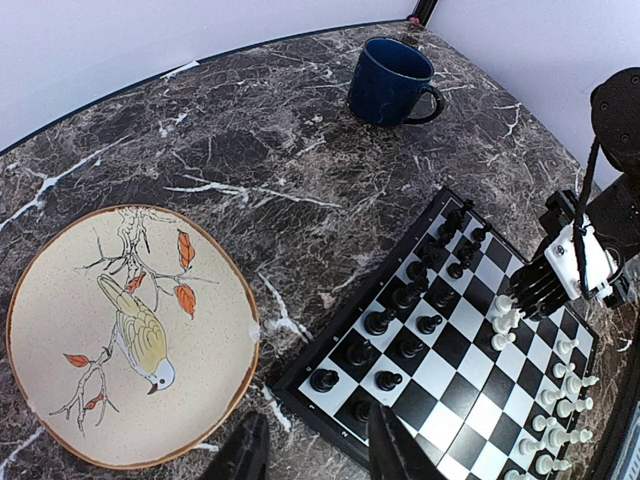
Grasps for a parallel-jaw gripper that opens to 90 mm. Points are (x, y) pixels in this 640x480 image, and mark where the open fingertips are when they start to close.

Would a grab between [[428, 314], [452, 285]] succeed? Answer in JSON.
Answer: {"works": true}

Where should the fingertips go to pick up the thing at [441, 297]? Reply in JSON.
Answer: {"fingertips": [[428, 281], [450, 316]]}

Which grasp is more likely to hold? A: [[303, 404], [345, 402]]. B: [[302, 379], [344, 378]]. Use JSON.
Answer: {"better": "B", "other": "slips"}

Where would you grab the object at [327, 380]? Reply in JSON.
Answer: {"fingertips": [[301, 382], [344, 377]]}

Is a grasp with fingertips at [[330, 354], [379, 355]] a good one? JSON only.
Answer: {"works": true}

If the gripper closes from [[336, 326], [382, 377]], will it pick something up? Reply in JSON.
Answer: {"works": true}

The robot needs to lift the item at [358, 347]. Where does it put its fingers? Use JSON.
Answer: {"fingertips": [[334, 355], [375, 357]]}

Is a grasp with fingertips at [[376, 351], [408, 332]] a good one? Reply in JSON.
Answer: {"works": false, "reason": "slips"}

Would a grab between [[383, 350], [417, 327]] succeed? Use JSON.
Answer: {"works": false, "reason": "slips"}

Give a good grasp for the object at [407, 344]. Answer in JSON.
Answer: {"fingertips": [[394, 361], [420, 337]]}

